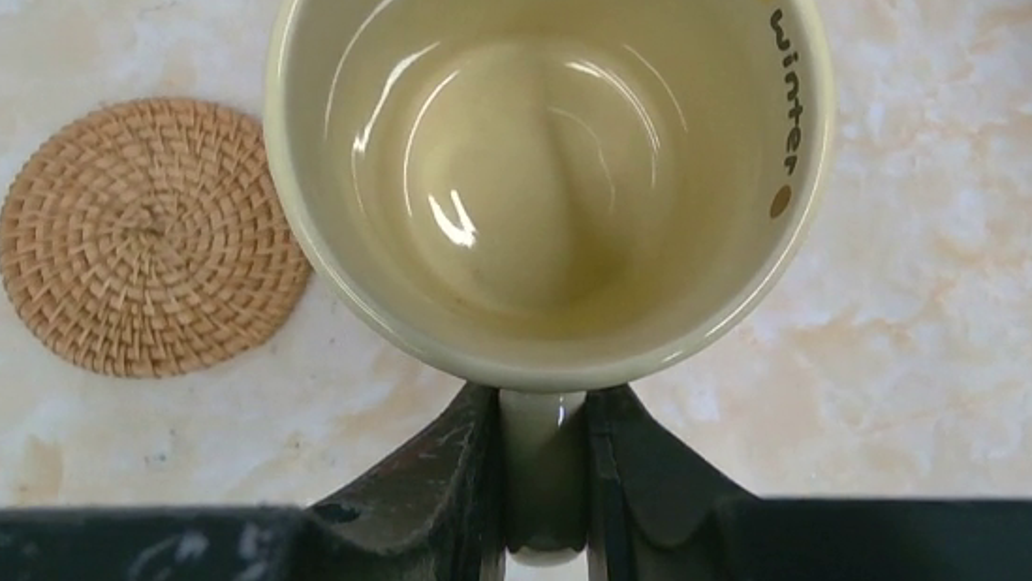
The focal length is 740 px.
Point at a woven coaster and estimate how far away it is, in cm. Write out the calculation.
Position in the image: (149, 256)
Edge pixels: (98, 112), (189, 369)
Apparent size = √((189 − 98)² + (369 − 112)²) = 273 px
Physical size ≈ 9.4 cm
Depth = focal length × physical size ÷ apparent size = 740 × 9.4 ÷ 273 = 25.5 cm
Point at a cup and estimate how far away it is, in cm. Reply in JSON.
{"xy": [551, 78], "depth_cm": 13.7}
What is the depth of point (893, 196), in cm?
30.0
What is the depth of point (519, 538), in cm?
11.8
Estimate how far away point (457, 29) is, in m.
0.13
